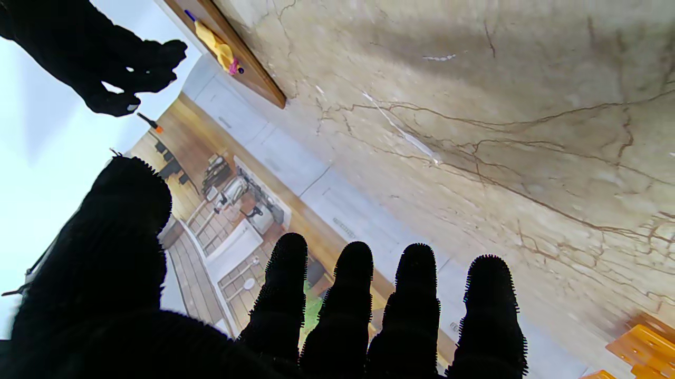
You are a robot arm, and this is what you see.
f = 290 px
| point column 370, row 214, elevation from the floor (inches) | 1.0 |
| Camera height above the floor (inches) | 4.0 |
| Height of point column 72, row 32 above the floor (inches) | 5.6 |
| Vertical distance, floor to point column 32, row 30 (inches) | 6.3 |
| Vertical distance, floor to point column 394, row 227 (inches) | 0.6 |
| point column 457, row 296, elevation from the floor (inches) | 1.6 |
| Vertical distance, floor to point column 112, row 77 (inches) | 5.9 |
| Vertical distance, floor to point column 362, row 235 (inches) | 3.0 |
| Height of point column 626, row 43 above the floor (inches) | 0.0 |
